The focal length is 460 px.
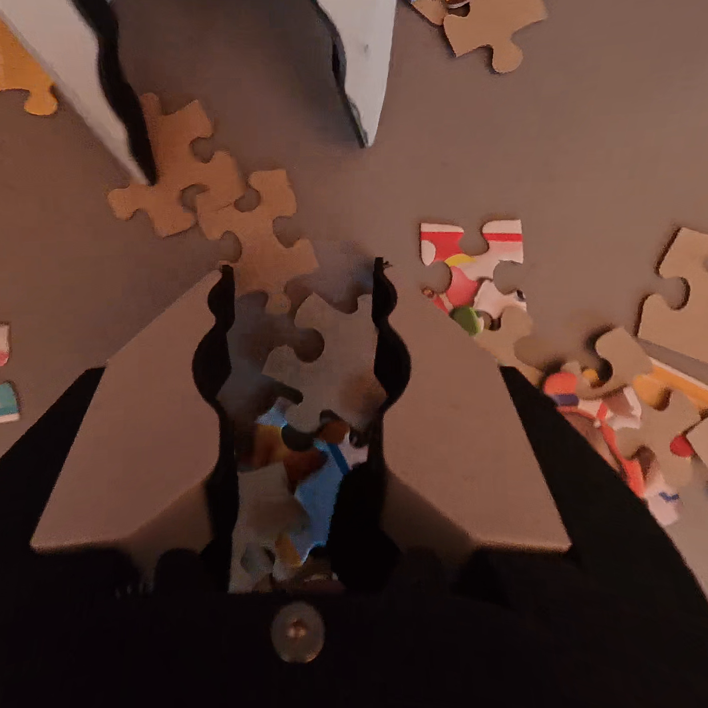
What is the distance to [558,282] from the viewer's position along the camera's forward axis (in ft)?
0.526

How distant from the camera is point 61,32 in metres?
0.097

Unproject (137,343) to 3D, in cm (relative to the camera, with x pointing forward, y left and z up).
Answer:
(9.3, 4.7, 0.3)

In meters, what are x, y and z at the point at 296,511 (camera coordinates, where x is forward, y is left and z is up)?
(0.153, 0.020, -0.049)

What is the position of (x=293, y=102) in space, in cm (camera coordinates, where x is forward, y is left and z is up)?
(15.1, 2.2, 8.9)

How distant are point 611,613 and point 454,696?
2.4cm

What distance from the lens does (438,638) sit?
5.4 cm

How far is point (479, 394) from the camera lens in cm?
9.1

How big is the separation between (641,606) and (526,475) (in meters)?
0.020

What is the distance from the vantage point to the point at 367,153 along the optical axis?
0.503 feet

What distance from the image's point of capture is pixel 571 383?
6.15 inches

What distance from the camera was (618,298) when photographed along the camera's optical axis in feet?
0.532

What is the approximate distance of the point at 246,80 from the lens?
0.149 meters

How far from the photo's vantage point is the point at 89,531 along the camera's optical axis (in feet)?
0.202
